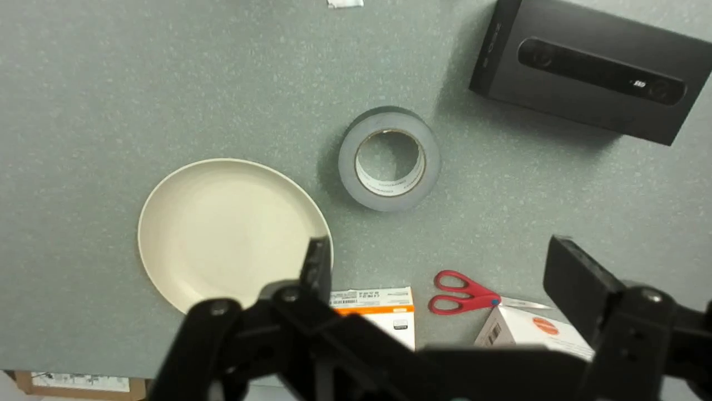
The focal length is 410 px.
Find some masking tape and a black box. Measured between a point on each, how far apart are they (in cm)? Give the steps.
Masking tape: pixel (381, 195), depth ≈ 47.6 cm
Black box: pixel (602, 70), depth ≈ 38.7 cm
Offset across the image ≈ 23.5 cm
Depth offset = 47.6 - 38.7 = 8.9 cm
Distance = √(offset across the image² + depth offset²) = √(23.5² + 8.9²) = 25.1 cm
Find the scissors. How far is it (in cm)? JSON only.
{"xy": [483, 298], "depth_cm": 56.6}
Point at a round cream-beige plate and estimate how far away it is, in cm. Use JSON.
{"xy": [231, 220], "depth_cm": 54.0}
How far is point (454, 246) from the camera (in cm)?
55.0
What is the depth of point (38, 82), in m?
0.483
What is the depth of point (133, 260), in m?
0.573
